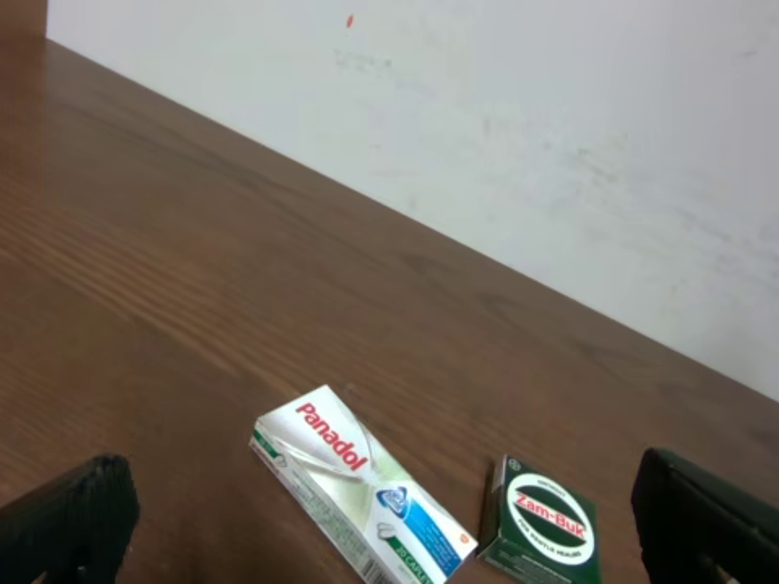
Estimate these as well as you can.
Q1. how far left right up down to get on the green Zam-Buk box at (539, 544)
1. right: 0.090 metres / up: 0.172 metres
2. left: 0.090 metres / down: 0.172 metres
3. left: 0.090 metres / up: 0.172 metres
4. right: 0.090 metres / down: 0.172 metres
A1. 4

Q2. How far do I need to slide sideways to line up with the white Panadol box at (403, 542)?
A2. right: 0.015 metres

Q3. tcp to the green Zam-Buk box at (539, 544) along the approach axis, how far
1. 0.122 metres
2. 0.186 metres
A3. 1

Q4. How far must you still advance to be level with the white Panadol box at (403, 542)?
1. 0.053 metres
2. 0.098 metres
A4. 2

Q5. Is moving up or moving down in the wrist cam view what aims the gripper at the white Panadol box at (403, 542)?
1. down
2. up
A5. 1

